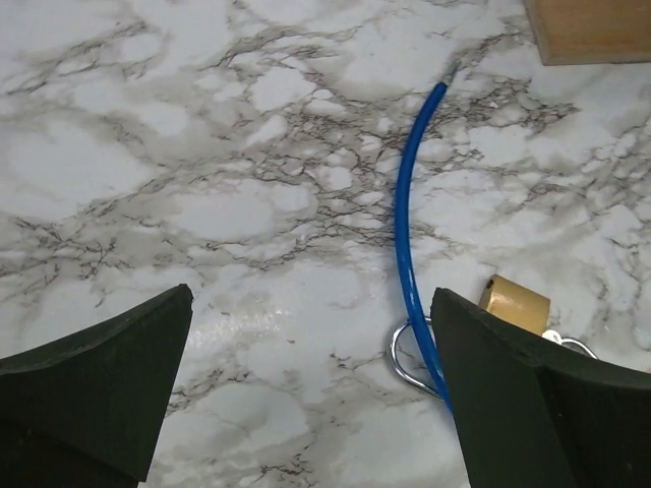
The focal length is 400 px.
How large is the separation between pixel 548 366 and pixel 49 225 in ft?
1.119

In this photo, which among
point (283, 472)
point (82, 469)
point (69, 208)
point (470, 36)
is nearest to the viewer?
point (82, 469)

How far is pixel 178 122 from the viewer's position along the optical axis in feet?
1.092

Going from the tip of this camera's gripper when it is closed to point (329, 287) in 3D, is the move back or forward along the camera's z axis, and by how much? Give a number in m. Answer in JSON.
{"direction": "forward", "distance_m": 0.167}

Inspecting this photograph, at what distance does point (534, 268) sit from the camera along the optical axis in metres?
0.342

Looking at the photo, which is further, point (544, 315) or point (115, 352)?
point (544, 315)

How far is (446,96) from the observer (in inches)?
14.70

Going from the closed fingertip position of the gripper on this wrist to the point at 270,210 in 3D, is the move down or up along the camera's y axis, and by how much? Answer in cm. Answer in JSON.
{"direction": "up", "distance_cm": 5.0}

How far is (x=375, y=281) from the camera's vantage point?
32.2 centimetres

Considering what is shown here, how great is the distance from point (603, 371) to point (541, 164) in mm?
344

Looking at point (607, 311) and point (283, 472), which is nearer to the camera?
point (283, 472)

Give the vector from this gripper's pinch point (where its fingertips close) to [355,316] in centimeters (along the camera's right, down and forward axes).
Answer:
(2.8, 3.4, 16.4)

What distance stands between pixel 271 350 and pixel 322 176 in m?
0.148

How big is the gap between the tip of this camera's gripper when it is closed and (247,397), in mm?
174

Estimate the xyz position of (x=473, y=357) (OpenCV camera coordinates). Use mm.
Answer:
(40, 30, 109)

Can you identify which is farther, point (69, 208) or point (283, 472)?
point (69, 208)

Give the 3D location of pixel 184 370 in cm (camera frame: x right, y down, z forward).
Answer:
(-10.4, 8.8, 28.8)

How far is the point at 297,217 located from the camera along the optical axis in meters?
0.327

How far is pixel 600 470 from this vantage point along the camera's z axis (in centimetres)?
6.4

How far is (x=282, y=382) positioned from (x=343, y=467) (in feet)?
0.244

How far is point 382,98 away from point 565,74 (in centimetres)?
19.5

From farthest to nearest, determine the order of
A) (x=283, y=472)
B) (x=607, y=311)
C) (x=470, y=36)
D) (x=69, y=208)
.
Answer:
(x=470, y=36) > (x=607, y=311) > (x=69, y=208) > (x=283, y=472)

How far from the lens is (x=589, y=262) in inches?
13.81

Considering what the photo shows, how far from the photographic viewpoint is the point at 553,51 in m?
0.391

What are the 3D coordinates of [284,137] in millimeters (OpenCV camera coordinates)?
(-38, -95, 342)

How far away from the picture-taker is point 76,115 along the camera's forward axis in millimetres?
323

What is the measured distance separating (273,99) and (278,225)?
0.116 meters
